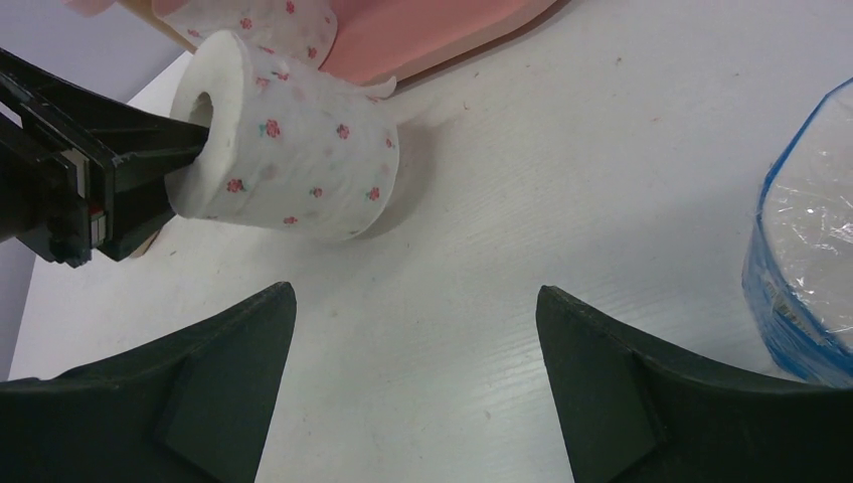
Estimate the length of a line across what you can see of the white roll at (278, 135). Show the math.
Real span ≈ 14.1 cm
Endpoints: (178, 119), (398, 155)
Apparent span = √((398 − 178)² + (155 − 119)²) = 223 px
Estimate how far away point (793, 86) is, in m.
0.227
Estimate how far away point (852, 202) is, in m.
0.120
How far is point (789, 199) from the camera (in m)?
0.128
